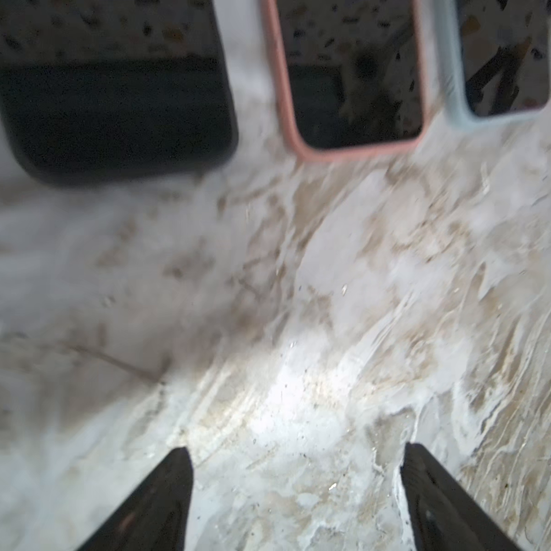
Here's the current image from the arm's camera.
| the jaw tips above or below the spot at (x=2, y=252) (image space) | below |
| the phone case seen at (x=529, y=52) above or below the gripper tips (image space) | above |
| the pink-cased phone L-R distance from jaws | right 4.3 centimeters |
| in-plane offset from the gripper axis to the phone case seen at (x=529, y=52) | right 13.4 centimeters, up 12.1 centimeters |
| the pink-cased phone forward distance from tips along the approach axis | 9.7 centimeters |
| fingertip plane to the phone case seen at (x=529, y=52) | 15.0 centimeters |
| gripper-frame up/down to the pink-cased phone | up 7.9 centimeters |
